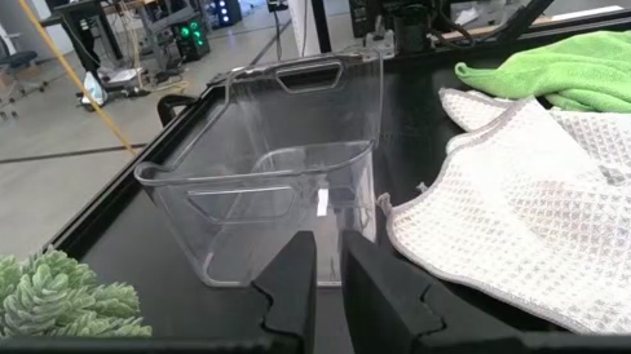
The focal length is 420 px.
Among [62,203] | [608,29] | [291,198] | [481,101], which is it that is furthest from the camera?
[62,203]

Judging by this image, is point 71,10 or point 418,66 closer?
point 418,66

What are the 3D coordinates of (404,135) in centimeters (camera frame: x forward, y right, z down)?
(49.5, 10.2, -4.9)

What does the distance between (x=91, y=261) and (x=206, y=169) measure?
0.147 metres

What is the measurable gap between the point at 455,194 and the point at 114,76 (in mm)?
4730

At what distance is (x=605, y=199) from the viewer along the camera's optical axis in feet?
0.936

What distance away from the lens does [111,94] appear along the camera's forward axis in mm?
4279

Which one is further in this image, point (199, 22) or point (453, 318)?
point (199, 22)

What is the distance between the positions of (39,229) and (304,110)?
2.324 m

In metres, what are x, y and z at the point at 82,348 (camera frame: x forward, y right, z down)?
(0.034, -0.020, 0.014)

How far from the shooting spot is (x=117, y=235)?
0.434m

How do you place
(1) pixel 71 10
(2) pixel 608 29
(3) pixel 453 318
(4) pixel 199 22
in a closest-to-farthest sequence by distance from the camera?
(3) pixel 453 318, (2) pixel 608 29, (1) pixel 71 10, (4) pixel 199 22

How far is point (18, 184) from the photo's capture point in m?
2.802

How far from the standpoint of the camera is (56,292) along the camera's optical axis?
0.535 feet

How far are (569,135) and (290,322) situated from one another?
1.339 feet

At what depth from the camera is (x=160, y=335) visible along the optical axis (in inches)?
11.89

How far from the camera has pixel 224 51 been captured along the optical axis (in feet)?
17.033

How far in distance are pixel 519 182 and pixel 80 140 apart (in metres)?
3.702

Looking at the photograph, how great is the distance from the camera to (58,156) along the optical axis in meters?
3.102

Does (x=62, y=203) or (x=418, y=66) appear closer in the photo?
(x=418, y=66)

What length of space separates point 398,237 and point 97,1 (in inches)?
173.65

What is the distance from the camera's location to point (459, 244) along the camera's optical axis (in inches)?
12.38

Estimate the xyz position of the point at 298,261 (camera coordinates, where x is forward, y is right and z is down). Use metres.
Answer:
(0.086, -0.004, 0.017)
